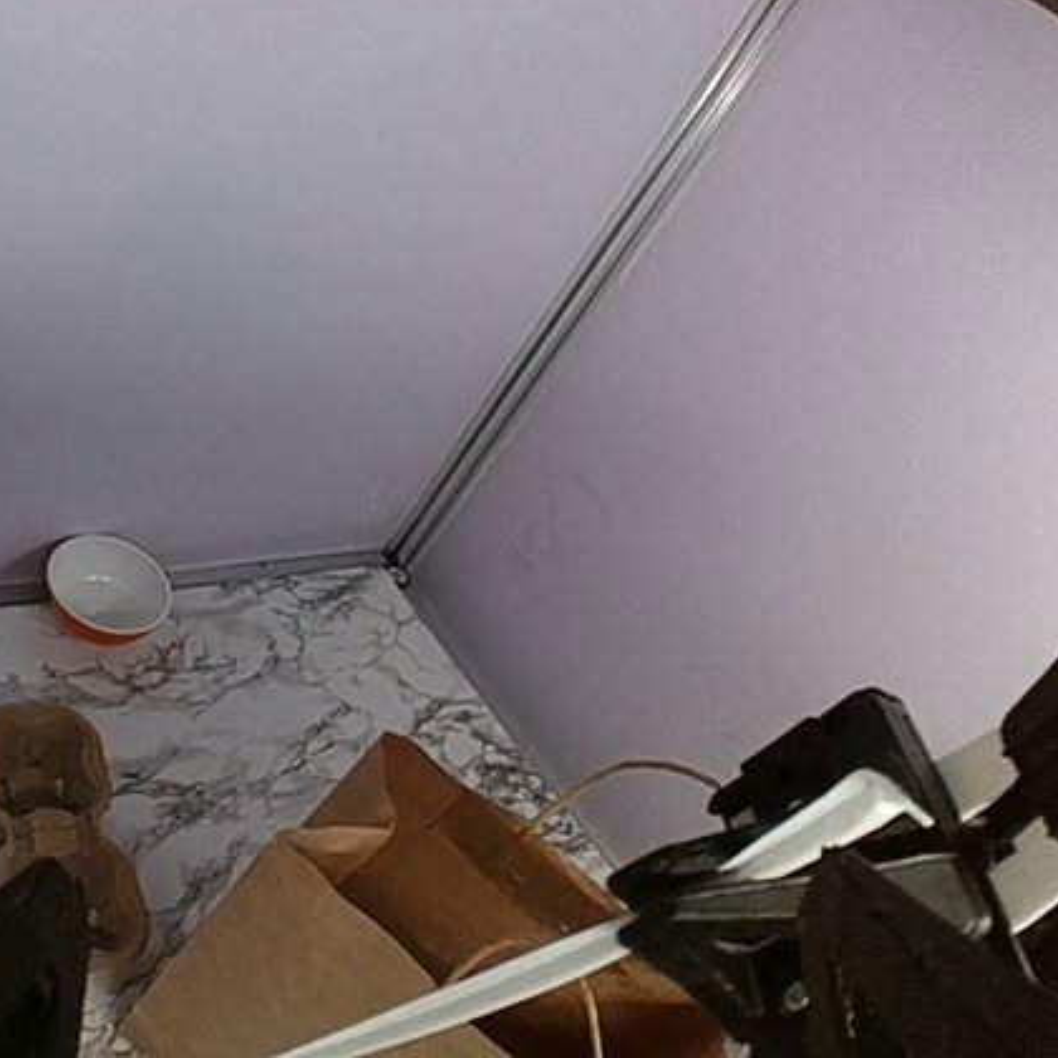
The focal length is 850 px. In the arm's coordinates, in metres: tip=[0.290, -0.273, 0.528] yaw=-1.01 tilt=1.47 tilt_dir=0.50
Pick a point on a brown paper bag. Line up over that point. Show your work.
Brown paper bag: pixel (404, 875)
Going straight down, the gripper lands: below the image
Error right in the image ≈ 0.145 m
Error up in the image ≈ 0.202 m
Image right, in the arm's axes = (cos(yaw), sin(yaw)) = (cos(-1.01), sin(-1.01)) = (0.532, -0.847)
Image up, in the arm's axes = (-sin(yaw), cos(yaw)) = (0.847, 0.532)
Move = error right × image right + error up × image up = 0.145 × (0.532, -0.847) + 0.202 × (0.847, 0.532) = (0.248, -0.015) m
Goal = tip + move = (0.290, -0.273) + (0.248, -0.015) = (0.538, -0.288) m
Distance to move = √(0.248² + (-0.015)²) = 0.248 m
Lined up to begin with (within 0.02 m)? 0.248 ≥ 0.02, so no
